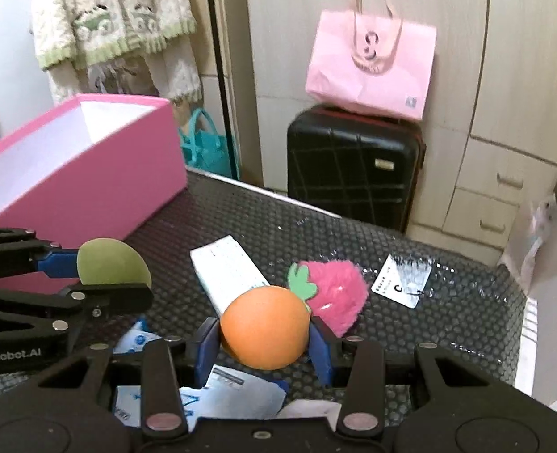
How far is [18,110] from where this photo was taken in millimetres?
1108

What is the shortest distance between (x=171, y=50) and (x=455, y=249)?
126.5cm

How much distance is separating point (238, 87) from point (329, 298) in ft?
3.825

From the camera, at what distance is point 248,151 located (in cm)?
133.4

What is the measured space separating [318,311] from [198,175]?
0.858 feet

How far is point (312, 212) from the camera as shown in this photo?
0.333 metres

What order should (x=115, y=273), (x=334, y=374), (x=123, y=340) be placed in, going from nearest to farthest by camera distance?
(x=334, y=374)
(x=115, y=273)
(x=123, y=340)

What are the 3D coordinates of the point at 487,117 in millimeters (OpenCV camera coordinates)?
(594, -318, 777)

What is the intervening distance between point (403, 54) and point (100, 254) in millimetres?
794

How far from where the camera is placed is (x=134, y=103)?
0.341 m

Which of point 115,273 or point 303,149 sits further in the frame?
point 303,149

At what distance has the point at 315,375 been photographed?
20.4 centimetres

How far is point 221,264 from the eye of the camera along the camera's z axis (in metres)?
0.257

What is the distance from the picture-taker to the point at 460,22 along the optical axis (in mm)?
651

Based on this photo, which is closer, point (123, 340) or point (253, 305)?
point (253, 305)

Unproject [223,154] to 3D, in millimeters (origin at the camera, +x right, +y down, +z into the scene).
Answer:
(-187, -250, 1125)

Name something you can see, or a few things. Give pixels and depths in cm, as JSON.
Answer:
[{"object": "plush strawberry", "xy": [333, 294], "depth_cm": 20.9}, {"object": "box", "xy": [56, 173], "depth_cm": 22.5}, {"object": "desk", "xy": [467, 312], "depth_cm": 22.9}, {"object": "suitcase", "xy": [351, 164], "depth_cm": 81.9}]

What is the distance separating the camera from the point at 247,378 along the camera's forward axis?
191 millimetres
